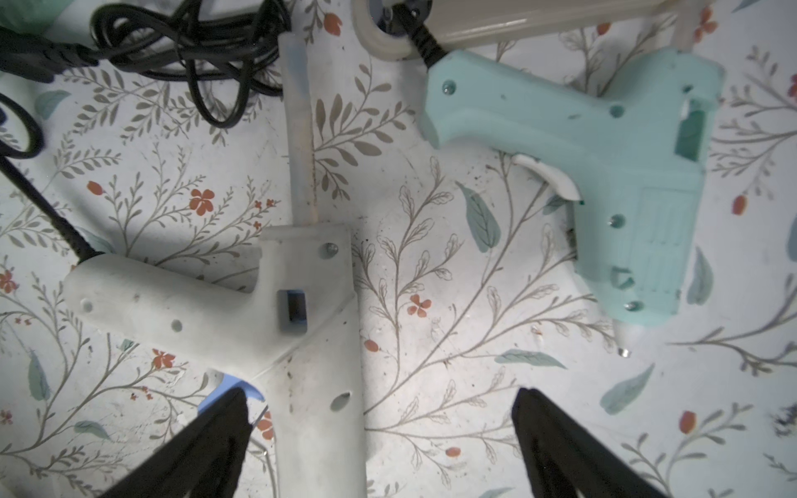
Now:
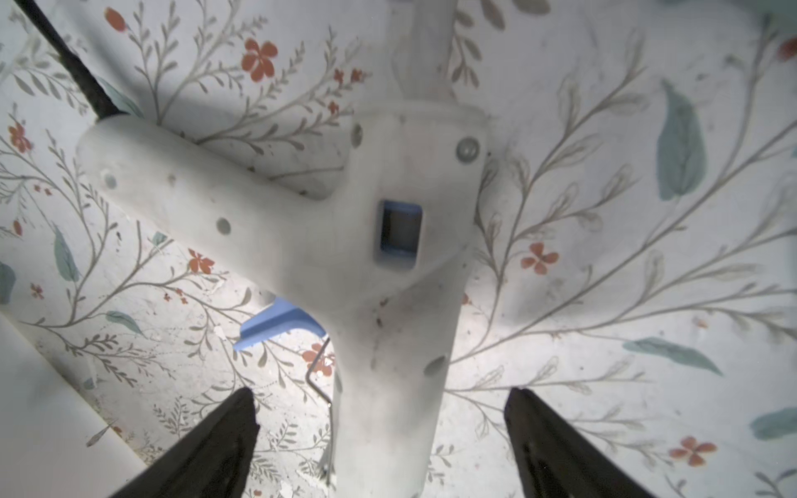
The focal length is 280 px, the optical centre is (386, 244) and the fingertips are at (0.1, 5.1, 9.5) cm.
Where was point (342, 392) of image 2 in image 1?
[276, 441]
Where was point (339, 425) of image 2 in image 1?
[279, 473]
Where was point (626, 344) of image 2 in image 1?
[496, 358]
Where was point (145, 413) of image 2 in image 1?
out of view
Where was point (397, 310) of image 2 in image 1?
[299, 363]
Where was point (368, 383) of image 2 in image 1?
[290, 426]
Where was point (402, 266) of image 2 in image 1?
[300, 331]
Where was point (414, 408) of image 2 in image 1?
[328, 440]
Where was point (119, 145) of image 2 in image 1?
[96, 279]
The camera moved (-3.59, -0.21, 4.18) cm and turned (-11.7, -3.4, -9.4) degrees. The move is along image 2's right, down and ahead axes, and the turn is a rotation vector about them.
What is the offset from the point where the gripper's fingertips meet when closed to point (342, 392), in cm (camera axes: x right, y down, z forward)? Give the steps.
Match in image 1: (276, 441)
Lens distortion: small
Without the rotation = (276, 441) rotated by (11.7, 3.4, 9.4) degrees = (282, 346)
Shift in x = 282 - 342 = -60 px
Pixels from centre = 282 - 386 = -104 px
Depth = (focal length * move right - pixels from centre * move ahead) / shift = (280 * (-3.59) - (-104) * 4.18) / (-60) = (-1005.2 - (-434.72)) / (-60) = -570.48 / (-60) = 9.5 cm
Right of the camera ~ -1.5 cm
Down from the camera ~ 4.7 cm
From the fingertips = (right, down, depth) - fingertips = (-1.5, 4.7, 9.5) - (0.1, 5.1, 9.5) = (-1.6, -0.4, 0.0) cm
Would closing now pinch that exact spot? yes
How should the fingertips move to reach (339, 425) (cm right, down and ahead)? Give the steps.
Match in image 1: (279, 473)
Lens distortion: small
Without the rotation = (279, 473) rotated by (11.7, 3.4, 9.4) degrees = (283, 371)
Shift in x = 283 - 339 = -56 px
Pixels from centre = 283 - 386 = -103 px
Depth = (focal length * move right - pixels from centre * move ahead) / shift = (280 * (-3.59) - (-103) * 4.18) / (-56) = (-1005.2 - (-430.54)) / (-56) = -574.66 / (-56) = 10.3 cm
Right of the camera ~ -1.7 cm
Down from the camera ~ 6.3 cm
From the fingertips = (right, down, depth) - fingertips = (-1.7, 6.3, 10.3) - (0.1, 5.1, 9.5) = (-1.8, 1.2, 0.8) cm
Would closing now pinch that exact spot? maybe
